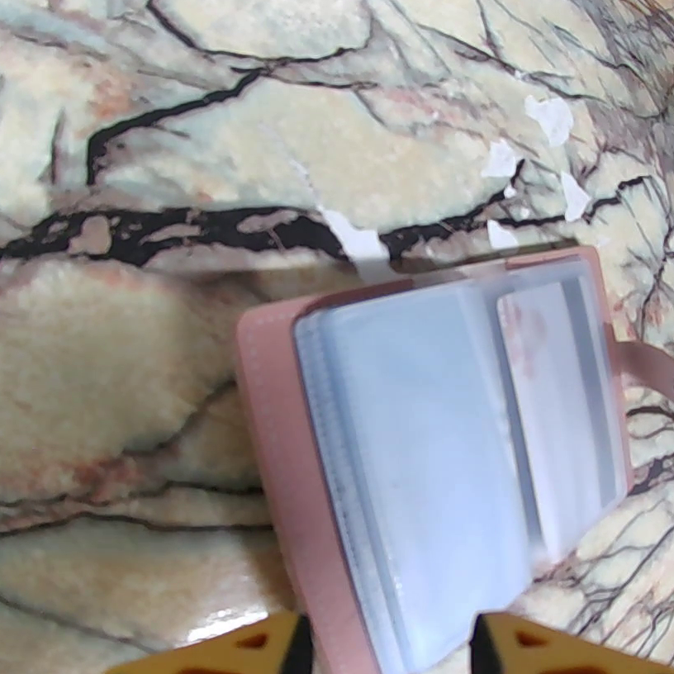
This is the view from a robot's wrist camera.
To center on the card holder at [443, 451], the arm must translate right.
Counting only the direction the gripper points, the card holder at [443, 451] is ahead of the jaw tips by 54 mm.
